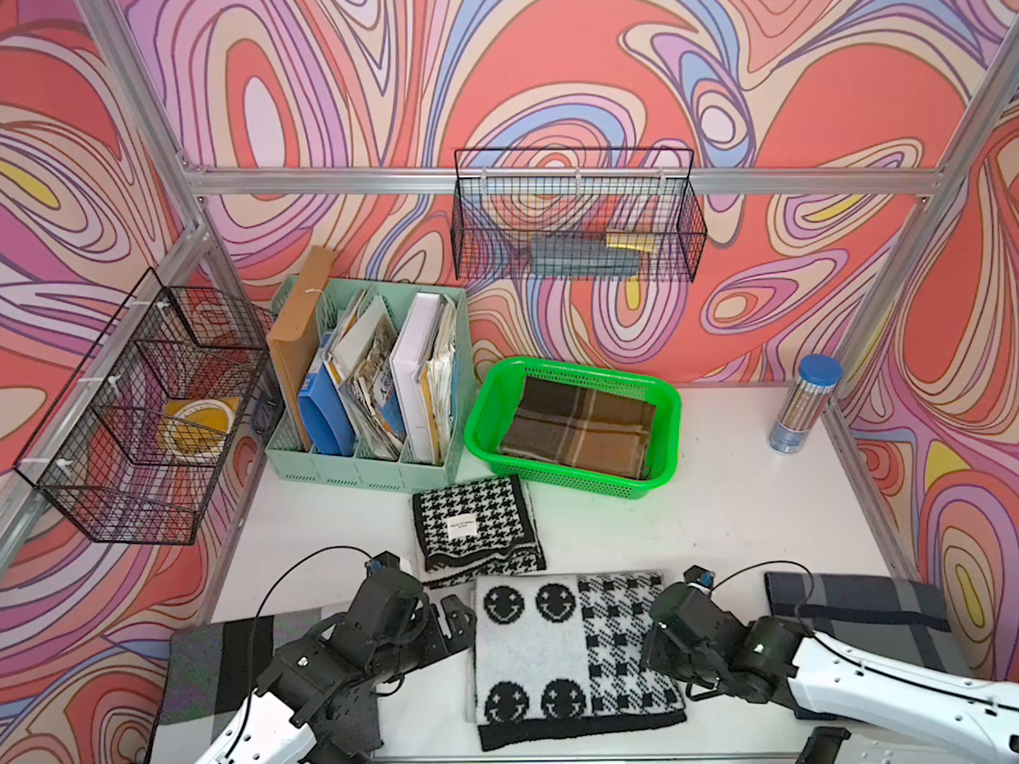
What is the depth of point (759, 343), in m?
1.19
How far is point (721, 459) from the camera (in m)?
1.11
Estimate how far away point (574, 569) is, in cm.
95.5
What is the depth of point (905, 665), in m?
0.52
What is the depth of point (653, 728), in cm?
79.0
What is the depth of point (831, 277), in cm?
107.6
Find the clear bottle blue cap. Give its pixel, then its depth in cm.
(819, 374), 98.1 cm
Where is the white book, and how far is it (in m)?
(423, 354), 0.906 m
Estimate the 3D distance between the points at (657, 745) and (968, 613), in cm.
53.2
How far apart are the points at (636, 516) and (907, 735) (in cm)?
55.3
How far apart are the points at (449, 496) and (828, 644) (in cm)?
61.8
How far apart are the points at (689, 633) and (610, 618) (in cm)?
22.6
